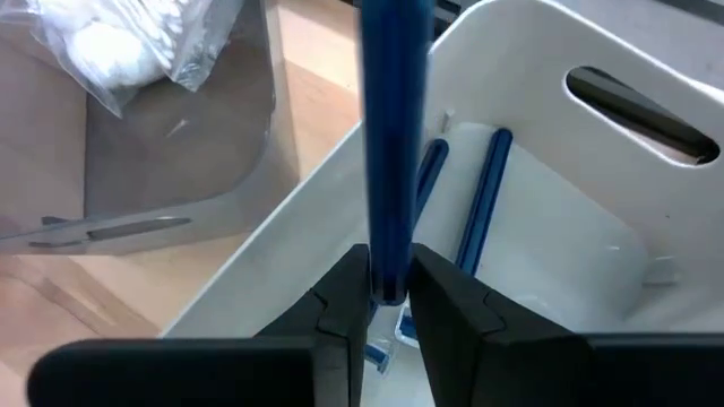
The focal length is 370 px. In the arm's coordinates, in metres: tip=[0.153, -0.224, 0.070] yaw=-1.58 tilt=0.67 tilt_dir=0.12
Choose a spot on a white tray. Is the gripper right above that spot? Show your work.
White tray: at (634, 260)
Where the gripper would land: (395, 263)
Error right in the image: about 0.113 m
Error up in the image: about 0.010 m
Image right, in the arm's axes = (cos(yaw), sin(yaw)) = (cos(-1.58), sin(-1.58)) = (-0.009, -1.000)
Image up, in the arm's axes = (-sin(yaw), cos(yaw)) = (1.000, -0.009)
Move = error right * image right + error up * image up = 0.113 * (-0.009, -1.000) + 0.010 * (1.000, -0.009) = (0.009, -0.113) m
New position = tip + move = (0.153, -0.224) + (0.009, -0.113) = (0.162, -0.337) m
Distance to move = sqrt(0.009^2 + (-0.113)^2) = 0.113 m
Lined up (within 0.02 m)? 0.113 >= 0.02, so no
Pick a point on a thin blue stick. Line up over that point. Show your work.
Thin blue stick: at (389, 135)
Where the gripper would land: (395, 263)
Error right in the image: about 0.000 m
Error up in the image: about 0.016 m
Image right, in the arm's axes = (cos(yaw), sin(yaw)) = (cos(-1.58), sin(-1.58)) = (-0.009, -1.000)
Image up, in the arm's axes = (-sin(yaw), cos(yaw)) = (1.000, -0.009)
Move = error right * image right + error up * image up = 0.000 * (-0.009, -1.000) + 0.016 * (1.000, -0.009) = (0.016, 0.000) m
New position = tip + move = (0.153, -0.224) + (0.016, 0.000) = (0.169, -0.224) m
Distance to move = sqrt(0.016^2 + 0.000^2) = 0.016 m
Already lined up (within 0.02 m)? 0.016 < 0.02, so yes
